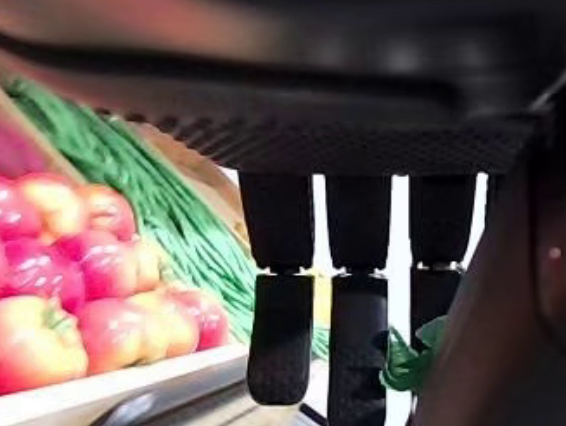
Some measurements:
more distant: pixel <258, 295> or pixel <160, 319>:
pixel <160, 319>
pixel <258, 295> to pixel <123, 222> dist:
49.3 centimeters
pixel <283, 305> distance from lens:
14.7 centimeters
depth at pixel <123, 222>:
61.7 centimeters
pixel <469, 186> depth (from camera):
13.6 centimeters
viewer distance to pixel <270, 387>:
14.3 centimeters
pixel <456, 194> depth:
13.7 centimeters
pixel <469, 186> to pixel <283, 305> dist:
6.0 centimeters
